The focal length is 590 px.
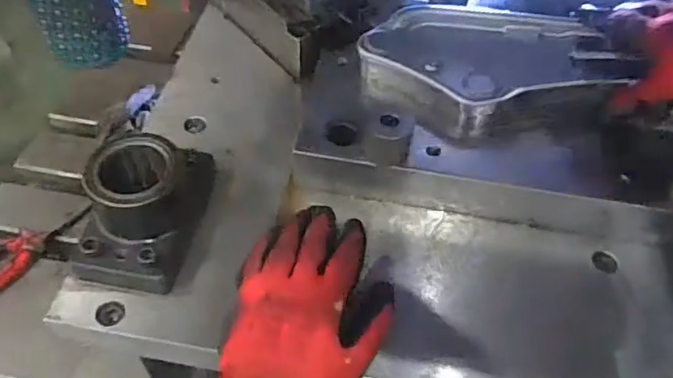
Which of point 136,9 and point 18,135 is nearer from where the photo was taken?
point 136,9

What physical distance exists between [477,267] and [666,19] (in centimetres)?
25.5

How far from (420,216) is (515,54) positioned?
176 mm

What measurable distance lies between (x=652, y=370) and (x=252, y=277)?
319 millimetres

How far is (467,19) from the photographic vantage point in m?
0.558

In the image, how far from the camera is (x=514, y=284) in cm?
50.9

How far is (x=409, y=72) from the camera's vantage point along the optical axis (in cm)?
51.3

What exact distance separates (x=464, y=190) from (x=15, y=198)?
24.43 inches

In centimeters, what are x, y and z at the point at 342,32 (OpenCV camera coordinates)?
(0.6, -15.5, 58.6)

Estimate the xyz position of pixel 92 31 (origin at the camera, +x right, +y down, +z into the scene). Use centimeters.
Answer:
(-13.4, -8.7, 32.3)

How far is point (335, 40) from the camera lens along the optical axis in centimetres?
58.8

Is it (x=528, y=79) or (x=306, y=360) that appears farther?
(x=528, y=79)

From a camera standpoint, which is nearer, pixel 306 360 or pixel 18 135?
pixel 306 360

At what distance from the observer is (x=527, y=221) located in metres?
0.507

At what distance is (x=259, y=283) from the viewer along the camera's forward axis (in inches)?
16.56

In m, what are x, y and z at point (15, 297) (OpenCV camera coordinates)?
(-0.385, 0.130, 0.705)

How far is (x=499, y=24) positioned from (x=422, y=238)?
0.717ft

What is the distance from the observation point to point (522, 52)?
0.544 meters

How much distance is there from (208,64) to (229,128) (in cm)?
8.8

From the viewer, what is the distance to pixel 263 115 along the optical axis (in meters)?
0.592

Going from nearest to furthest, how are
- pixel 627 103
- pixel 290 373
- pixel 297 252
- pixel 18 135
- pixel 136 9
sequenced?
pixel 290 373 < pixel 297 252 < pixel 627 103 < pixel 136 9 < pixel 18 135

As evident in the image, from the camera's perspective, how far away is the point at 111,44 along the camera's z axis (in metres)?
0.335

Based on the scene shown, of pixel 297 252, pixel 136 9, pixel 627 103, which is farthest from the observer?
pixel 136 9
